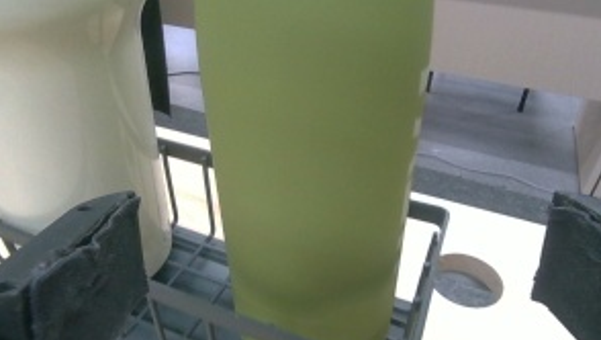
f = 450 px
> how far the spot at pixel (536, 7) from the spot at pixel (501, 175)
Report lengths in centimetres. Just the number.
55.9
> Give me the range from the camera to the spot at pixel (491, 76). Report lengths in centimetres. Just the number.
139.3
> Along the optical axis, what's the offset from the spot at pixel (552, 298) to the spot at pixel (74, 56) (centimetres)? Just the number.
6.8
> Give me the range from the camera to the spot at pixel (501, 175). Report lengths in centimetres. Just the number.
154.1
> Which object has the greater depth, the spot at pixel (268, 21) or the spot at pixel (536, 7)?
spot at pixel (536, 7)
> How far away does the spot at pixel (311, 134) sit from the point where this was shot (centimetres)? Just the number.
11.9
